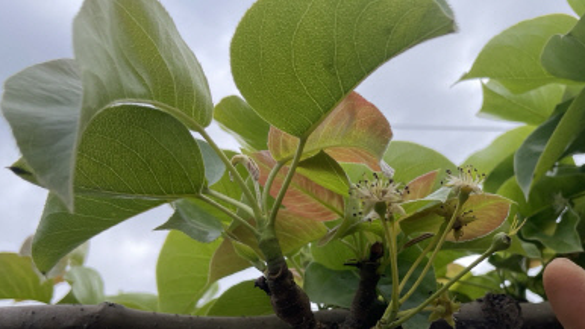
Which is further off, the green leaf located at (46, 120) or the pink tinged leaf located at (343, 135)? the pink tinged leaf
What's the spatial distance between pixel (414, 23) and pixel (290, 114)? about 61 millimetres
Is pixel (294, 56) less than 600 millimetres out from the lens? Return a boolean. true
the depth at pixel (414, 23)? about 378 millimetres
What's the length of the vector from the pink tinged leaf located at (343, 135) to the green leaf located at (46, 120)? about 125 millimetres
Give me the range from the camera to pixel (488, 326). about 496 millimetres
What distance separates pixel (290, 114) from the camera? about 408 millimetres
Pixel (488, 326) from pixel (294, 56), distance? about 165 millimetres
